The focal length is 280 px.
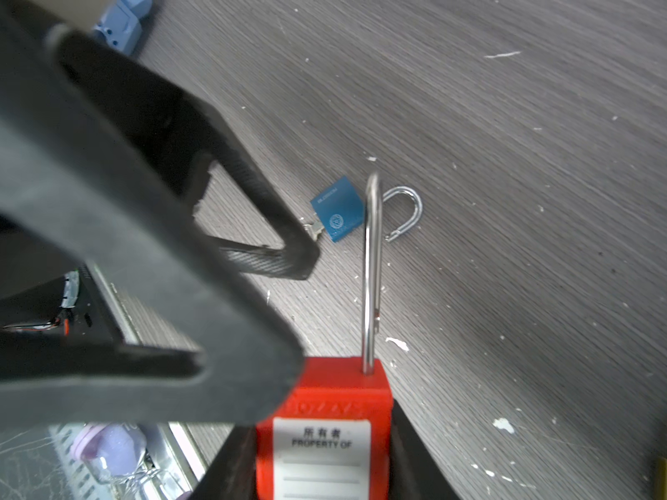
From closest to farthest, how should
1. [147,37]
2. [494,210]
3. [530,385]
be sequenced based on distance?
1. [530,385]
2. [494,210]
3. [147,37]

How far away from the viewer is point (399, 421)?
79mm

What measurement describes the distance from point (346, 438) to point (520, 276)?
167 millimetres

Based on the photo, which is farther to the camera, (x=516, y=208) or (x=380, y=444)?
(x=516, y=208)

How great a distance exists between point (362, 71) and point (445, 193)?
12.5 centimetres

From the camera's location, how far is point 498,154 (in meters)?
0.205

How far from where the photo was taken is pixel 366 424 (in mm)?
76

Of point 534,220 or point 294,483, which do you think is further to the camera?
point 534,220

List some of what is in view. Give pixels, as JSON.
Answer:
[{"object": "key", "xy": [315, 231]}]

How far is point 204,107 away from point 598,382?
9.81 inches

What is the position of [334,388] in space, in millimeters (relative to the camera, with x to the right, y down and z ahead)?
(0, 36, 76)

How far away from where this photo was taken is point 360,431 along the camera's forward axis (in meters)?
0.076

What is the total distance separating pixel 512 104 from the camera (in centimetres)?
20.9

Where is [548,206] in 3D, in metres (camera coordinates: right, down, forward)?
(0.142, -0.026, 0.192)

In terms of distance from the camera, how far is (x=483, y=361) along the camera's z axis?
18.6 centimetres

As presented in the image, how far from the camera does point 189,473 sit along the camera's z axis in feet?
0.728

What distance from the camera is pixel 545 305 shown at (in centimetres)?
18.3

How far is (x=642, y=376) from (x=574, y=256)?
6.9 centimetres
